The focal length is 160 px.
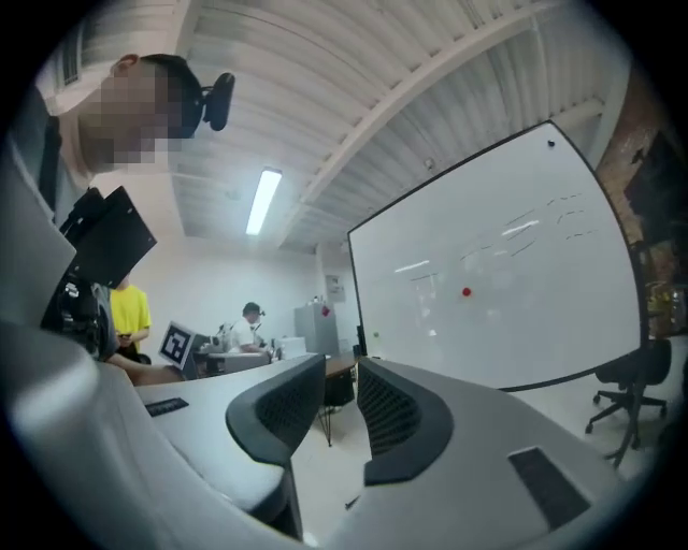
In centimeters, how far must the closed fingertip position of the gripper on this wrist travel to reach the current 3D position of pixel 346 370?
178.6

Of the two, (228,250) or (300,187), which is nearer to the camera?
(300,187)

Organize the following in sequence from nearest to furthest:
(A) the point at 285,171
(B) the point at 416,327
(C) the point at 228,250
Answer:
(B) the point at 416,327, (A) the point at 285,171, (C) the point at 228,250

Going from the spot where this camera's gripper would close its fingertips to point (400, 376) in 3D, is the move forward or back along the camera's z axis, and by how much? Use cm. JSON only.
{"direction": "back", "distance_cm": 3.2}

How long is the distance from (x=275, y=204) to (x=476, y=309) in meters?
3.14

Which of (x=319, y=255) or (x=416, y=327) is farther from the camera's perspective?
(x=319, y=255)

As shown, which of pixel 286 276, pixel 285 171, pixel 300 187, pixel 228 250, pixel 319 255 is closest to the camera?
pixel 285 171

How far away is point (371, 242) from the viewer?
1.01m

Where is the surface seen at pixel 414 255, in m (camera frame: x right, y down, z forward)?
(0.390, -0.081, 0.790)

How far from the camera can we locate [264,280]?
348.9 cm

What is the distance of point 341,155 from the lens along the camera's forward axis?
1.80 m

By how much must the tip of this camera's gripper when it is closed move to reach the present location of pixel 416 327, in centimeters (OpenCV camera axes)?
(38.7, 21.9, 61.9)

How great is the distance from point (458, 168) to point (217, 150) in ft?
8.38

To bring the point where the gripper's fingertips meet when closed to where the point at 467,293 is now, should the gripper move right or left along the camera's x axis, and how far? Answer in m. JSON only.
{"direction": "right", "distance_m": 0.548}

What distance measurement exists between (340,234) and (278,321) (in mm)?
2640

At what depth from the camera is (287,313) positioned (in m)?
3.52

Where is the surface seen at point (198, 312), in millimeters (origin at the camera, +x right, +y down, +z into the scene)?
(-2601, 769, 2466)

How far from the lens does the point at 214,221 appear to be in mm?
2833

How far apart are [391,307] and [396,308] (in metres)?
0.03

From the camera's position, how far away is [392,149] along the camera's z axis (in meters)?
1.98

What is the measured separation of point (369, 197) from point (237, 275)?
10.247ft

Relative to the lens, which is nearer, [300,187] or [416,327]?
[416,327]

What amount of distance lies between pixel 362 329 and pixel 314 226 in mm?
3191

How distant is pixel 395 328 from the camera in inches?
31.88

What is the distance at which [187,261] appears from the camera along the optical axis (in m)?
2.58

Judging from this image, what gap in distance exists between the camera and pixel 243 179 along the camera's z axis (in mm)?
2105

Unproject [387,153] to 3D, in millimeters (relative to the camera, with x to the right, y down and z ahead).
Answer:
(718, -1711, 2025)
